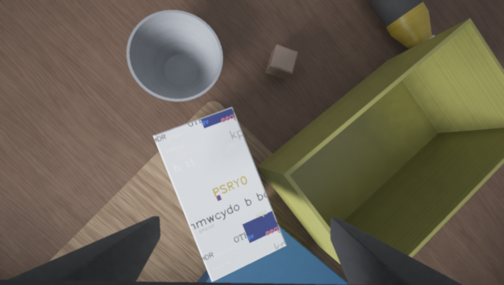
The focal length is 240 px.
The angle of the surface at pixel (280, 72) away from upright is 1 degree.
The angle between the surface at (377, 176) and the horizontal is 0 degrees.
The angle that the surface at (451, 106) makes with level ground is 90 degrees.
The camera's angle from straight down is 10 degrees.
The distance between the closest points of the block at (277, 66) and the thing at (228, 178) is 8.3 centimetres.
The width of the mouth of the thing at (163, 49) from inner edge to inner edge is 8.3 centimetres.
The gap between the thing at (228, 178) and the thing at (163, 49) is 3.1 centimetres.
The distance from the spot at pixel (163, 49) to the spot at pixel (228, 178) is 18.0 centimetres.
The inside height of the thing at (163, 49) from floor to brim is 4.2 centimetres.
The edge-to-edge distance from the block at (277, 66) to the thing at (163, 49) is 5.7 centimetres.
